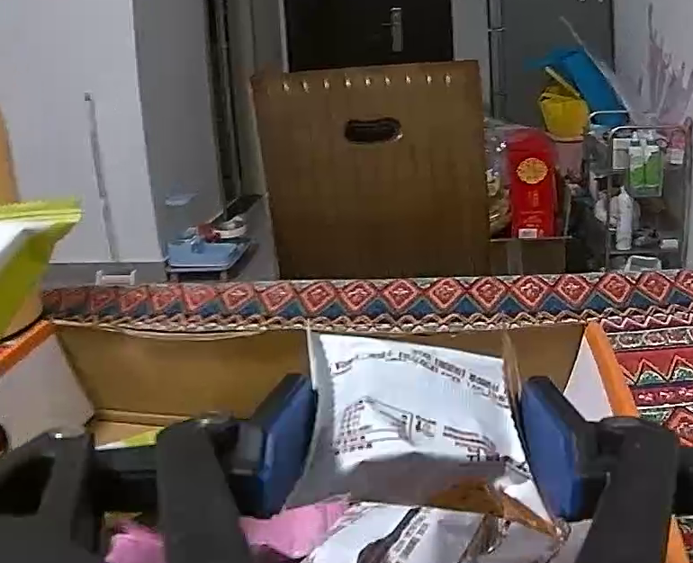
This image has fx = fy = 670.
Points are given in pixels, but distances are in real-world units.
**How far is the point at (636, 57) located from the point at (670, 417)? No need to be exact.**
231cm

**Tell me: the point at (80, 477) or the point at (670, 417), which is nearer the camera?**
The point at (80, 477)

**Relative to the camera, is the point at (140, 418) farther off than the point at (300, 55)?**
No

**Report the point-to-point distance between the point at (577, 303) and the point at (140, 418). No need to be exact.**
34cm

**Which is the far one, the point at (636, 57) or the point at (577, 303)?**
The point at (636, 57)

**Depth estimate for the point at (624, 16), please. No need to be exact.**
240cm

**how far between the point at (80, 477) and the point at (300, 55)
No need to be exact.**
482cm

